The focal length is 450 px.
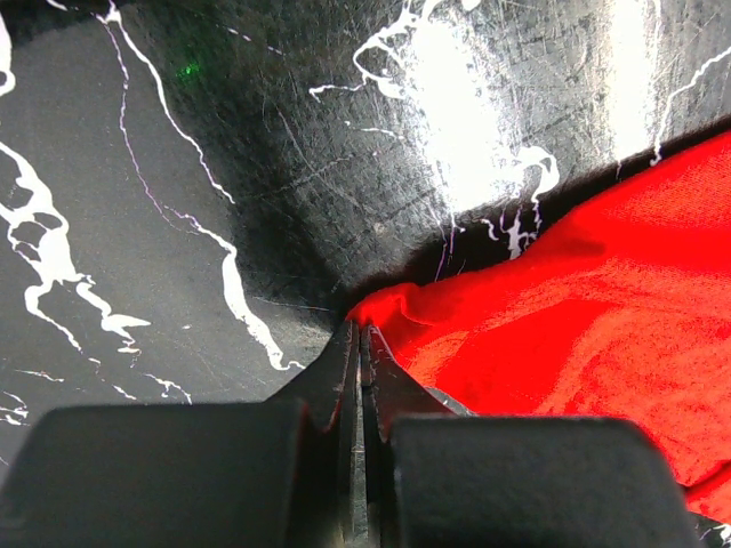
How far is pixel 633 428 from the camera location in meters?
0.03

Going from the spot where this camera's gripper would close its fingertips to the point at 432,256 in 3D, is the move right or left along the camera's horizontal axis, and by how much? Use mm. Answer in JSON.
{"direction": "right", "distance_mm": 23}

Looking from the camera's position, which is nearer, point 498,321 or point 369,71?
point 369,71

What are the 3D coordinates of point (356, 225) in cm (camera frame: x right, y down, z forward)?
(-0.3, -1.6, 13.2)

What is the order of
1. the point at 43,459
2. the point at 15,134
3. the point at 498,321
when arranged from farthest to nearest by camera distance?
the point at 498,321 > the point at 15,134 > the point at 43,459

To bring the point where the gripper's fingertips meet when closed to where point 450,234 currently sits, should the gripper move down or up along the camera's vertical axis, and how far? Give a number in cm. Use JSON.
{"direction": "up", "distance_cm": 3.3}

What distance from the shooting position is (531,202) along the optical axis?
5.40 inches

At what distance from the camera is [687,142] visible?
0.442 ft

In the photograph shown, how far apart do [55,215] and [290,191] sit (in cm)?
6.2

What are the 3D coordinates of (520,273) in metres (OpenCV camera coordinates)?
(0.046, -0.001, 0.134)

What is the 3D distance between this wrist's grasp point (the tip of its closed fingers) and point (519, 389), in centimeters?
6.5

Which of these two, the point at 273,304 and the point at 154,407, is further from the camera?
the point at 273,304

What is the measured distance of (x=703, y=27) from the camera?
0.12 meters

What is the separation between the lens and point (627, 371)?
0.18m

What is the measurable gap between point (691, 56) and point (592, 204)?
0.05m

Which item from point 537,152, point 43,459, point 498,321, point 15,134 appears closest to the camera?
point 43,459

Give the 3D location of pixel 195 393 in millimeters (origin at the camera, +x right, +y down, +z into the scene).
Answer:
(-60, 40, 156)

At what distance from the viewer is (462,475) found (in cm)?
3.1

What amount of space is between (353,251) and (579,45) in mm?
82

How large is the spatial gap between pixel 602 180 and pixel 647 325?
6.7 cm

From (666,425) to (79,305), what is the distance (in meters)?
0.24

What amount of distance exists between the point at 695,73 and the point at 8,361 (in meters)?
0.22

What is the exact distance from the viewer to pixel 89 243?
4.77 inches

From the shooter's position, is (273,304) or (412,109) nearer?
(412,109)

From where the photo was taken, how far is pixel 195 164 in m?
0.12

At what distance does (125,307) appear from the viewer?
5.25 inches

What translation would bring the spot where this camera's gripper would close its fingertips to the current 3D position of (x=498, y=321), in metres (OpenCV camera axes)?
(0.046, -0.005, 0.001)
